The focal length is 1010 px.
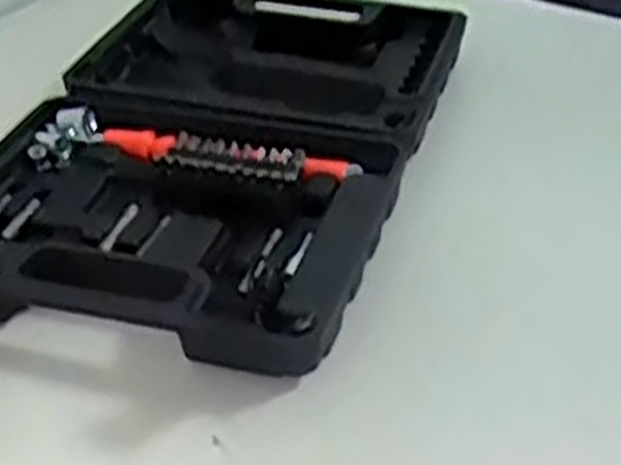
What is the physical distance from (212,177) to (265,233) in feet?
0.142

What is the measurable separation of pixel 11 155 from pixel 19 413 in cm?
17.5

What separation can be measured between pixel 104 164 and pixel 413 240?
25.1cm

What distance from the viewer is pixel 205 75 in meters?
0.633

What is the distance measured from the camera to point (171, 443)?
404mm

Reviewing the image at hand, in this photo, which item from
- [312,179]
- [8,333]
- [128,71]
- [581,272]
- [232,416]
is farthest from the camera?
[128,71]

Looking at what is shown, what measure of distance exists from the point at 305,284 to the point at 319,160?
102 mm

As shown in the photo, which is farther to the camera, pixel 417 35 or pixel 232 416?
pixel 417 35

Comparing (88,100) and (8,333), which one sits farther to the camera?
(88,100)

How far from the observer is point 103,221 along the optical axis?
517 millimetres

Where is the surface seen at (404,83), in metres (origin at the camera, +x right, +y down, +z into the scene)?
(0.056, -0.088, 0.603)

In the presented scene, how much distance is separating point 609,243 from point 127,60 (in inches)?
12.49

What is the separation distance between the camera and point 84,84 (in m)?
0.596

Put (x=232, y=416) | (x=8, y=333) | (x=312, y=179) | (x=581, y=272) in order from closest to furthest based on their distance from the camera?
1. (x=232, y=416)
2. (x=8, y=333)
3. (x=312, y=179)
4. (x=581, y=272)

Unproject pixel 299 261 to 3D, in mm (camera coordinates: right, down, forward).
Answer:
(-5, 14, 467)

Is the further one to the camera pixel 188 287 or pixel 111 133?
pixel 111 133

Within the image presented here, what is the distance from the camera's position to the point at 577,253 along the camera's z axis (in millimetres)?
558

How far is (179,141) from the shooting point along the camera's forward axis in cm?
55.1

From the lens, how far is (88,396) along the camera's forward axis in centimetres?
42.9

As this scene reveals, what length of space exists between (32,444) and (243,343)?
9.8cm

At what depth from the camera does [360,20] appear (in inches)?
26.20

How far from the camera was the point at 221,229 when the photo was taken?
0.488 m

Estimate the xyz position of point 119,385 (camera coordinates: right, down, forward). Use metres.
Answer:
(-0.081, 0.065, 0.429)
